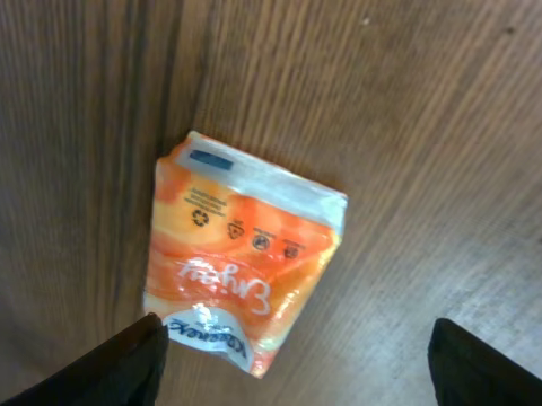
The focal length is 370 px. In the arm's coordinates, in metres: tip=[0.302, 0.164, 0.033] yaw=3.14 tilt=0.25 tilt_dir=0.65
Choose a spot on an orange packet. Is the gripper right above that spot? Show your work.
Orange packet: pixel (247, 221)
Where the gripper would land: (307, 286)
Offset right in the picture ≈ -0.018 m
Offset up in the picture ≈ 0.019 m
Picture right, in the arm's axes = (cos(yaw), sin(yaw)) = (cos(3.14), sin(3.14)) = (-1.000, 0.002)
Picture up, in the arm's axes = (-sin(yaw), cos(yaw)) = (-0.002, -1.000)
Move = offset right × picture right + offset up × picture up = -0.018 × (-1.000, 0.002) + 0.019 × (-0.002, -1.000) = (0.018, -0.019) m
New position = tip + move = (0.302, 0.164) + (0.018, -0.019) = (0.320, 0.145) m
Length of the move = √(0.018² + (-0.019)²) = 0.026 m
Lined up (within 0.02 m)? 0.026 ≥ 0.02, so no
